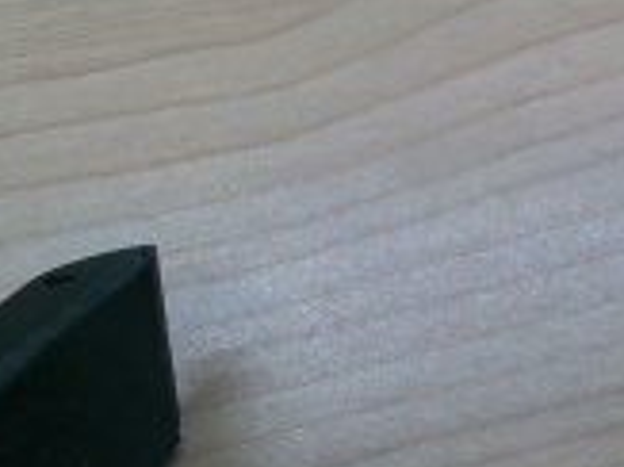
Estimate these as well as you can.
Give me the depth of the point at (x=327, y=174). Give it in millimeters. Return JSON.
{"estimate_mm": 140}
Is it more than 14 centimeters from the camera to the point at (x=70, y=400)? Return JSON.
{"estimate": false}
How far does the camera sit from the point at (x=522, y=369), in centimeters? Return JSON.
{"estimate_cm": 12.0}
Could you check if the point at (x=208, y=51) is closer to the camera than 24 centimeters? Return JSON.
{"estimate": true}
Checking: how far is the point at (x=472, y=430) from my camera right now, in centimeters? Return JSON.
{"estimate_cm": 11.8}
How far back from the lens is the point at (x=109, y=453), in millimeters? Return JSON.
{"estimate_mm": 79}
